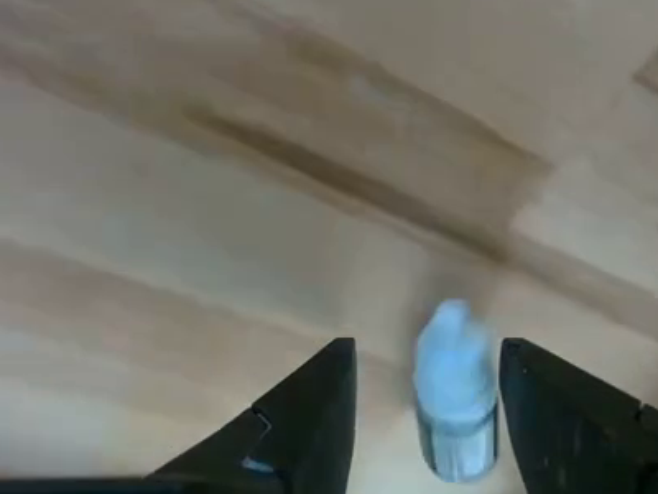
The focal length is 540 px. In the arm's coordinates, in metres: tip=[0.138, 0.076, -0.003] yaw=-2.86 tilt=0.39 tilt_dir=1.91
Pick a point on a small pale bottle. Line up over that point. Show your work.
Small pale bottle: pixel (453, 392)
Going straight down, the gripper lands at: (437, 341)
Error right in the image ≈ 0.003 m
Error up in the image ≈ -0.010 m
Image right, in the arm's axes = (cos(yaw), sin(yaw)) = (cos(-2.86), sin(-2.86)) = (-0.961, -0.278)
Image up, in the arm's axes = (-sin(yaw), cos(yaw)) = (0.278, -0.961)
Move = error right * image right + error up * image up = 0.003 * (-0.961, -0.278) + (-0.010) * (0.278, -0.961) = (-0.006, 0.009) m
Target = tip + move = (0.138, 0.076) + (-0.006, 0.009) = (0.132, 0.085) m
Length of the move = sqrt((-0.006)^2 + 0.009^2) = 0.011 m
Lined up already (within 0.02 m)? 0.011 < 0.02, so yes
